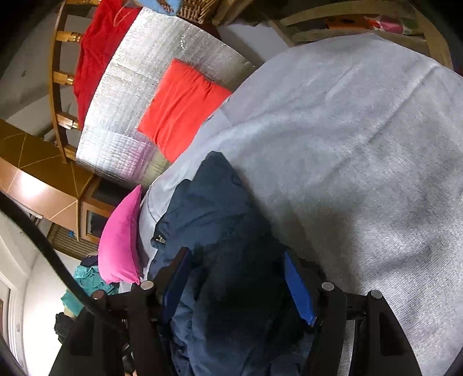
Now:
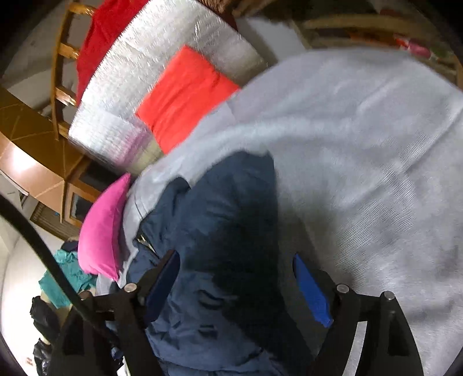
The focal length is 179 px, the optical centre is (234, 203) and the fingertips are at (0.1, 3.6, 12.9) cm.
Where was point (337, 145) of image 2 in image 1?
[312, 131]
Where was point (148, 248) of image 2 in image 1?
[165, 246]
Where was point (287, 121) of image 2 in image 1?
[271, 117]
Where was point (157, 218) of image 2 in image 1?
[171, 217]
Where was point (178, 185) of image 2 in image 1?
[185, 187]
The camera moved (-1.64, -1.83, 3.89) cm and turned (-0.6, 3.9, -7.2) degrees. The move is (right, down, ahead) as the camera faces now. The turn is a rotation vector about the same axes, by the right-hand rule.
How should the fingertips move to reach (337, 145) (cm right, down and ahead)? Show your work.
In image 1: (312, 131)
Lens distortion: too large to triangulate
Estimated depth ≈ 15.9 cm
Right of the camera ≈ 10.9 cm
Down from the camera ≈ -6.2 cm
Offset = (right, down, depth) − fingertips = (10.9, -6.2, 15.9) − (0.1, 3.6, 12.9) = (10.8, -9.8, 3.0) cm
Would closing now pinch that exact spot? no
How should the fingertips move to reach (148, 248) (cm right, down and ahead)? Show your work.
In image 1: (165, 246)
Lens distortion: too large to triangulate
Estimated depth ≈ 29.8 cm
Right of the camera ≈ -16.1 cm
Down from the camera ≈ 8.4 cm
Offset = (right, down, depth) − fingertips = (-16.1, 8.4, 29.8) − (0.1, 3.6, 12.9) = (-16.2, 4.8, 16.9) cm
Would closing now pinch that exact spot? no
